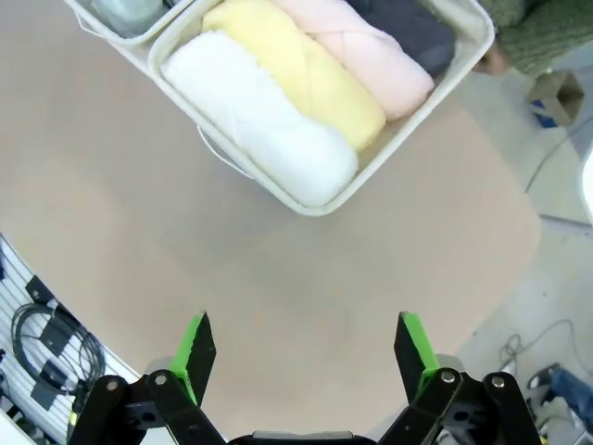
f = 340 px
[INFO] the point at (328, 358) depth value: 17.5 in
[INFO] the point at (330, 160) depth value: 11.6 in
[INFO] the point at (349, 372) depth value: 17.8 in
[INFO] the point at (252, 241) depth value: 16.1 in
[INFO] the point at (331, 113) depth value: 12.5 in
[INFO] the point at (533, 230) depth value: 17.8 in
